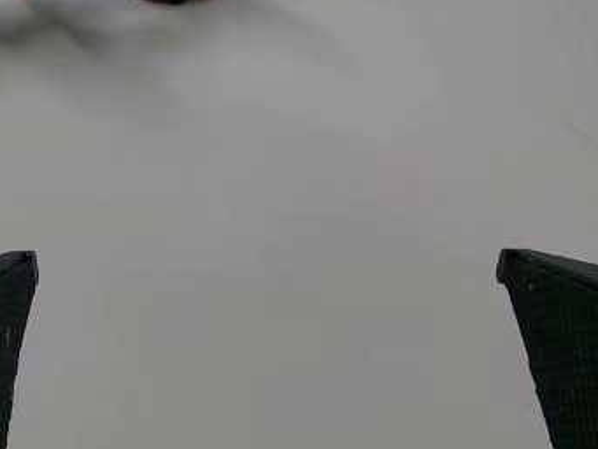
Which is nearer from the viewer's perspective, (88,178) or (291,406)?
(291,406)

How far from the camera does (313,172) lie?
306mm

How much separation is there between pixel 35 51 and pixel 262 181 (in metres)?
0.163

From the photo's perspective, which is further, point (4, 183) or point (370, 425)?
point (4, 183)

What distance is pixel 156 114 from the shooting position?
1.078 ft

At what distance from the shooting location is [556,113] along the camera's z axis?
0.364 meters

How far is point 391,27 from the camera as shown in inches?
16.79

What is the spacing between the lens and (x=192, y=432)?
202 mm

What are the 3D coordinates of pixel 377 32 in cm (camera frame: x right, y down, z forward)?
(4.6, -11.5, 41.9)

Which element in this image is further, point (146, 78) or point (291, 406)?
point (146, 78)

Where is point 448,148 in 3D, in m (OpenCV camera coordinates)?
(0.068, -0.035, 0.330)

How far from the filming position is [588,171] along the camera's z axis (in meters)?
0.327

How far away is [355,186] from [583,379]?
216 mm

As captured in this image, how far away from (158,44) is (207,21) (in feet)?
0.136

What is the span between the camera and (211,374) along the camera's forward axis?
21.9cm

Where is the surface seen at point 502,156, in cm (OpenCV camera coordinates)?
(9.2, -3.1, 32.9)

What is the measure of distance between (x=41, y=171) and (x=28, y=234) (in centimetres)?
4.0

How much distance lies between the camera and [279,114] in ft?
1.114

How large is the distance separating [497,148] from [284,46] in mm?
134

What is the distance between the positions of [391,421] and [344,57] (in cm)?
23.6

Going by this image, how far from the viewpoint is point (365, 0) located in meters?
0.452
